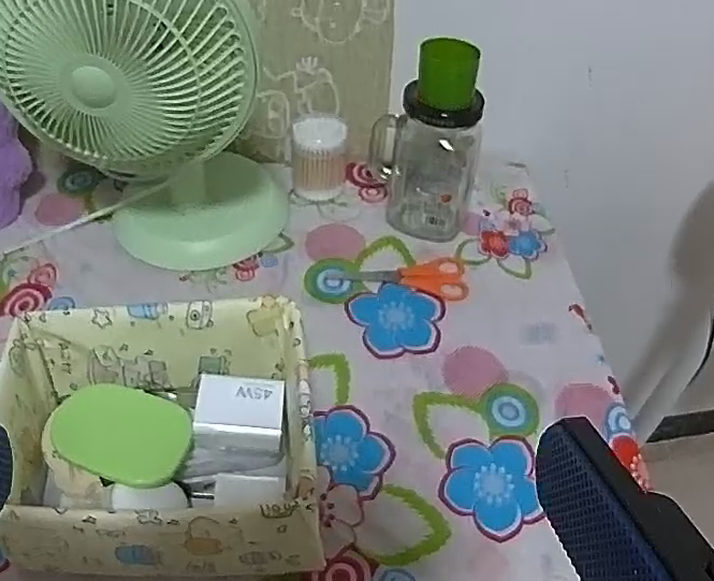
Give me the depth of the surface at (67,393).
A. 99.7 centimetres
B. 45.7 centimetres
B. 45.7 centimetres
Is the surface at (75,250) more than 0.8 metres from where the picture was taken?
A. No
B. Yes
A. No
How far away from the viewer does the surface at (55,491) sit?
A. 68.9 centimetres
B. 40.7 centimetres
B. 40.7 centimetres
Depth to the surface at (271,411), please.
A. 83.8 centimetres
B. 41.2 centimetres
B. 41.2 centimetres
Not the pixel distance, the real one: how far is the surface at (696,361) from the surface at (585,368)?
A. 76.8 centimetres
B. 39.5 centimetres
B. 39.5 centimetres
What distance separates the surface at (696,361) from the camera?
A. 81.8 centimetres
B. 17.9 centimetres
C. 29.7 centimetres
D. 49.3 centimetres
A. 81.8 centimetres
